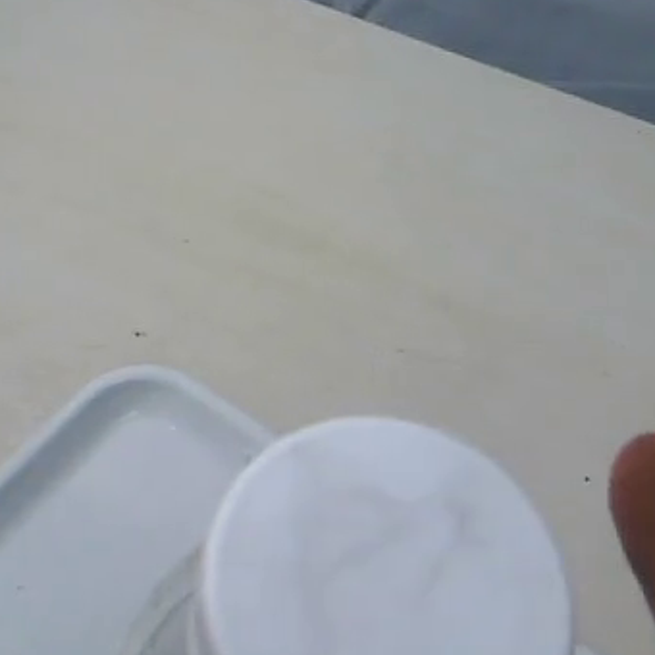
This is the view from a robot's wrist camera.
[request] Along the viewing direction, how far away is the cap @ [382, 586]? [millimeters]
[reply] 93 millimeters.
[request] Which side of the fingers is the cap @ [382, 586] on, and how far over? [millimeters]
[reply] Right by 10 millimeters.
